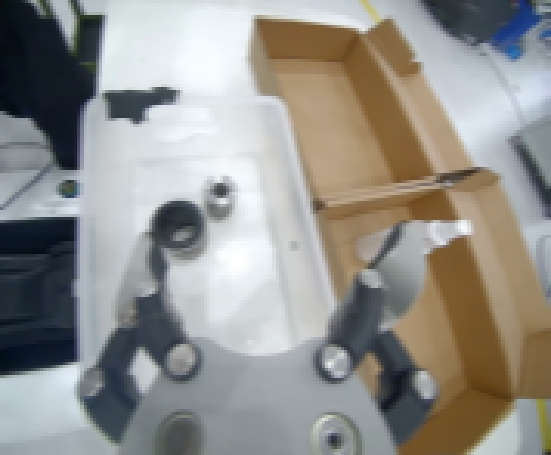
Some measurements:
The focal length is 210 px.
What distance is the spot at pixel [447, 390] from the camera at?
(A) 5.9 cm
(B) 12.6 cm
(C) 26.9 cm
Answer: C
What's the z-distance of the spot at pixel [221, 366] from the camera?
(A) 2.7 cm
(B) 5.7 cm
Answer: B
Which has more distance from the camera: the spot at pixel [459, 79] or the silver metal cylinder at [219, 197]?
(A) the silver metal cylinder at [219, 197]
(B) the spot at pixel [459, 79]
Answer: B
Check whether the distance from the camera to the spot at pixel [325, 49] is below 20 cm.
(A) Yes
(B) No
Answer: B
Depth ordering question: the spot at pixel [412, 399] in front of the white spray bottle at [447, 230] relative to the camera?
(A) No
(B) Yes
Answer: B
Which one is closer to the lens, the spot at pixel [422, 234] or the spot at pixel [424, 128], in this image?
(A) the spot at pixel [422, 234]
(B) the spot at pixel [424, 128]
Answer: A
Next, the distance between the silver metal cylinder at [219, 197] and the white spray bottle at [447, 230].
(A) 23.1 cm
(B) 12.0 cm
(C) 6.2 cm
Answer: A
